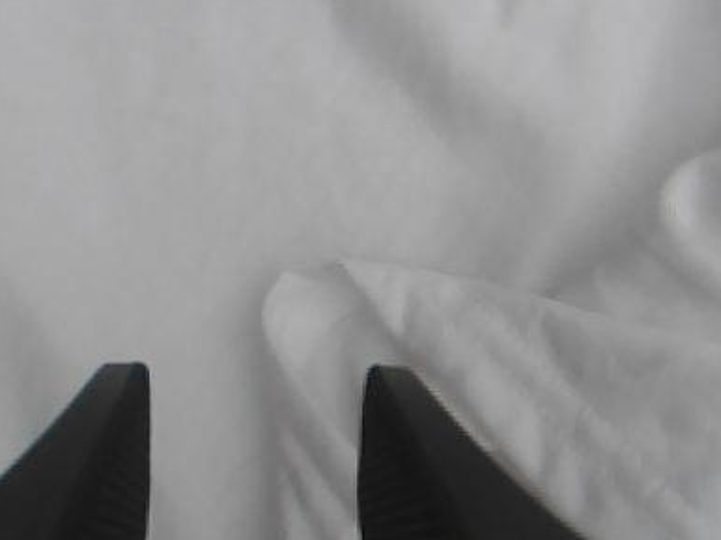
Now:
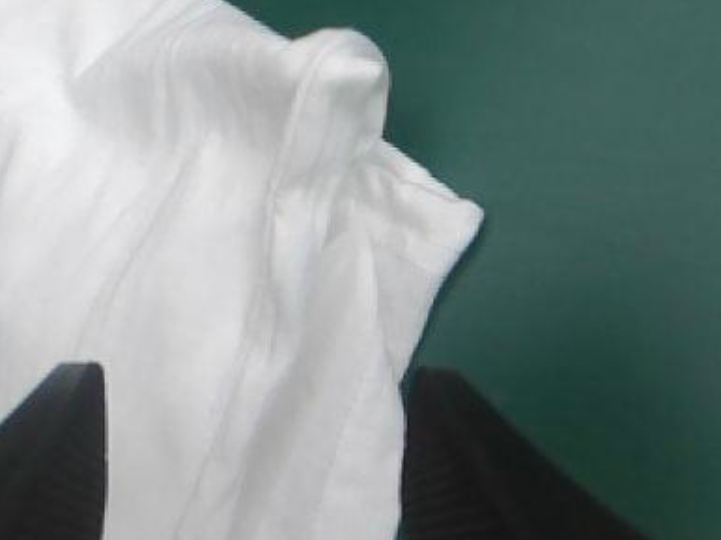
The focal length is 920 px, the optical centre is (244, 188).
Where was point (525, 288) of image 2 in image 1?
out of view
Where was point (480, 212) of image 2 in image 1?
out of view
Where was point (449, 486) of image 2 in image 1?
on the gripper
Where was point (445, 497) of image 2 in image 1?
on the gripper
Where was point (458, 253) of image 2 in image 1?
out of view
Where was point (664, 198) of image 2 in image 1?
out of view
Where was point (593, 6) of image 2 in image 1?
out of view
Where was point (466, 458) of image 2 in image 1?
on the gripper
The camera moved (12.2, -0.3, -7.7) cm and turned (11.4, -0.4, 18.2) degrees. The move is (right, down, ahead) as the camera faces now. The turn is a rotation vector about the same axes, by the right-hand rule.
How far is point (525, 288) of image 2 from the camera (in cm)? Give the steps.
Same point in image 1: out of view, so can't triangulate
Depth by eye ≈ 22.9 cm
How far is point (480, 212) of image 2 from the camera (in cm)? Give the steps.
Same point in image 1: out of view, so can't triangulate
Depth by eye ≈ 23.4 cm
